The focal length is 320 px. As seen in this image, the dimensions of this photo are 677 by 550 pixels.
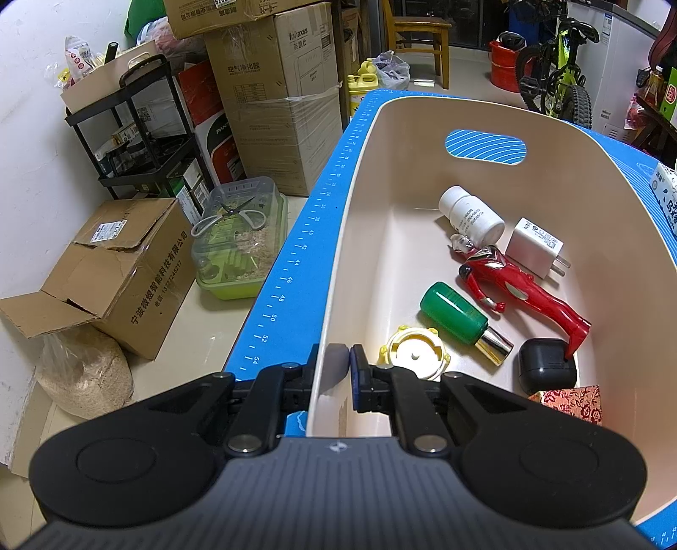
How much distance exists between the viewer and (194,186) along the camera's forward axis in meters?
0.90

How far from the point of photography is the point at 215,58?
68.9 cm

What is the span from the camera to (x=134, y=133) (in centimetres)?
77.1

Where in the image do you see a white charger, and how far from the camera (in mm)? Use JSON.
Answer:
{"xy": [535, 248], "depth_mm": 233}

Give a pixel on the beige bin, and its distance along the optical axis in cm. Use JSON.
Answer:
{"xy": [360, 177], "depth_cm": 16.5}

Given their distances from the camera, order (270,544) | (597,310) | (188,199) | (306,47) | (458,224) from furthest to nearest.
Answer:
(188,199), (306,47), (458,224), (597,310), (270,544)

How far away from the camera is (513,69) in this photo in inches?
56.41

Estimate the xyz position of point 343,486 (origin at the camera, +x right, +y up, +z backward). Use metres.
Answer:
(0.001, -0.037, -0.048)

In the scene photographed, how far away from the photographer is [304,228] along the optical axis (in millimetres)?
313

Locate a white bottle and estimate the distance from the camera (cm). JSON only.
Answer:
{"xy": [469, 215], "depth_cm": 26.0}

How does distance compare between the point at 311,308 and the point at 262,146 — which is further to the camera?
the point at 262,146

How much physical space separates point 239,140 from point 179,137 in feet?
0.66

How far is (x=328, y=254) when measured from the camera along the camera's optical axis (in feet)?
0.94

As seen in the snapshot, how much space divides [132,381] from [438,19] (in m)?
2.26

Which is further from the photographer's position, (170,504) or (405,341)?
(405,341)

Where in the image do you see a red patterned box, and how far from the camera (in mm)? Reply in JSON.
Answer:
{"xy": [571, 402], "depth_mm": 149}

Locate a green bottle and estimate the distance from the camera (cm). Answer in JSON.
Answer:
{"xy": [457, 315], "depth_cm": 21.0}

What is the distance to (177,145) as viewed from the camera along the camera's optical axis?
0.81m

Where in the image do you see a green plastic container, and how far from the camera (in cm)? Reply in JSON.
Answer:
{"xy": [236, 249], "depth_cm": 75.6}

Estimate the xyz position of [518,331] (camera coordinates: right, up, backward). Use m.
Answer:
(0.143, -0.042, -0.221)

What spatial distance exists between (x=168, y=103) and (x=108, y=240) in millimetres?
431

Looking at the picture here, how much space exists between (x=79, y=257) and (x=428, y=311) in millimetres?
935

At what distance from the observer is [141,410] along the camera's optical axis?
6.2 cm
